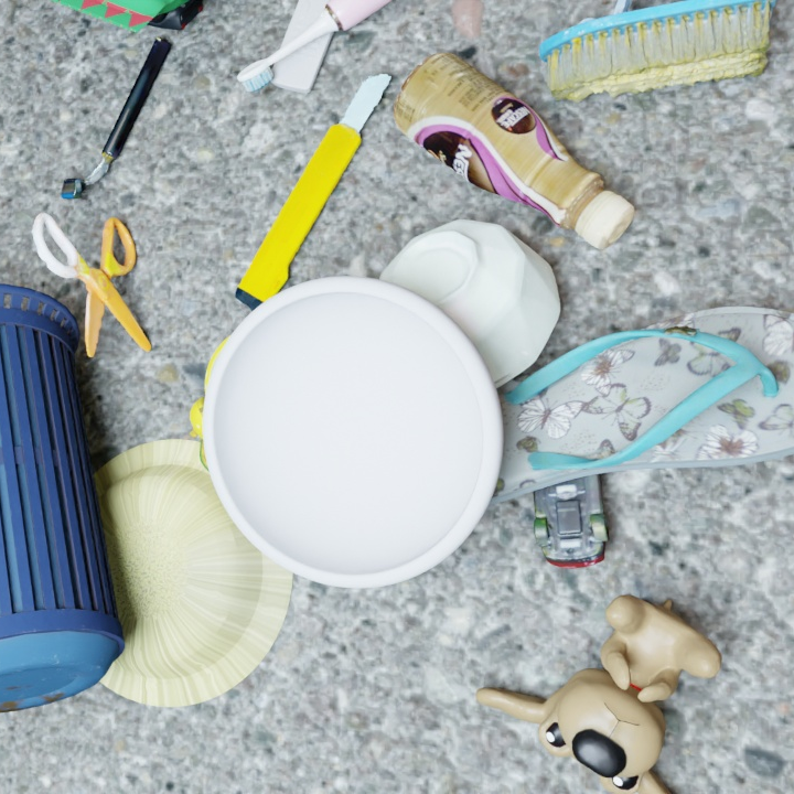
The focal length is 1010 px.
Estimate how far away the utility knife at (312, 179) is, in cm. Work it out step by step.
Edges: (376, 75), (249, 307)
Real span across the view ≈ 18.6 cm
Apparent span = √((376 - 249)² + (307 - 75)²) = 264 px
Depth = focal length · real span / apparent span = 1010 · 18.6 / 264 = 71.2 cm
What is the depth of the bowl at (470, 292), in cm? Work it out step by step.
Edges: (414, 237), (540, 353)
Real span across the view ≈ 10.5 cm
Apparent span = √((540 - 414)² + (353 - 237)²) = 171 px
Depth = focal length · real span / apparent span = 1010 · 10.5 / 171 = 62.0 cm
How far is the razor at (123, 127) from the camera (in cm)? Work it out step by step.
Edges: (171, 42), (70, 199)
Real span across the view ≈ 14.3 cm
Apparent span = √((171 - 70)² + (199 - 42)²) = 187 px
Depth = focal length · real span / apparent span = 1010 · 14.3 / 187 = 77.2 cm
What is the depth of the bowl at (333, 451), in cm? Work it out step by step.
Edges: (350, 277), (350, 587)
Real span across the view ≈ 18.2 cm
Apparent span = 587 - 277 = 310 px
Depth = focal length · real span / apparent span = 1010 · 18.2 / 310 = 59.3 cm
